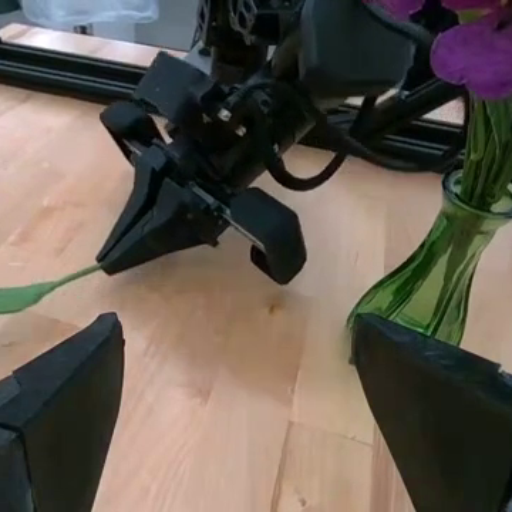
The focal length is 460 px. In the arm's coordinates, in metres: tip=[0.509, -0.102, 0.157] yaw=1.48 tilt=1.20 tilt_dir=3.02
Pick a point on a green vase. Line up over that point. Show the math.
Green vase: pixel (420, 297)
Spot straight below the gripper: below the image
Offset right in the image ≈ 0.118 m
Offset up in the image ≈ 0.103 m
Image right, in the arm's axes = (cos(yaw), sin(yaw)) = (cos(1.48), sin(1.48)) = (0.091, 0.996)
Image up, in the arm's axes = (-sin(yaw), cos(yaw)) = (-0.996, 0.091)
Move = offset right * image right + offset up * image up = 0.118 * (0.091, 0.996) + 0.103 * (-0.996, 0.091) = (-0.092, 0.127) m
New position = tip + move = (0.509, -0.102) + (-0.092, 0.127) = (0.417, 0.025) m
Distance to move = sqrt((-0.092)^2 + 0.127^2) = 0.157 m
Lined up to begin with (within 0.02 m)? 0.157 >= 0.02, so no
